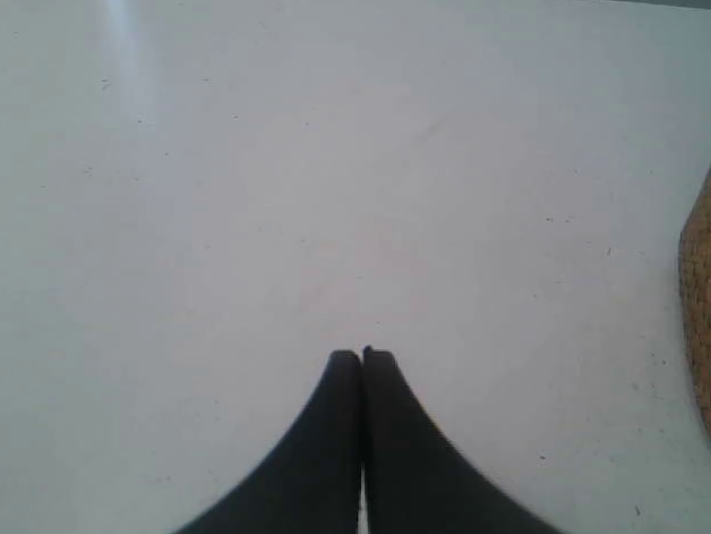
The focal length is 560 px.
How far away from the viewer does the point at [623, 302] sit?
roughly 309 mm

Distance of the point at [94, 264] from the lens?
roughly 304 mm

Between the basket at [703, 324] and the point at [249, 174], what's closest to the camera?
the basket at [703, 324]

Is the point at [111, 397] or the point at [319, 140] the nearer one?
the point at [111, 397]

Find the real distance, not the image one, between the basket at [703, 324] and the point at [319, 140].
roughly 265 mm

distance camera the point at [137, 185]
roughly 355 mm

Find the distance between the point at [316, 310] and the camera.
roughly 291 mm

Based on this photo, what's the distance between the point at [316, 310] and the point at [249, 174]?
roughly 128 mm

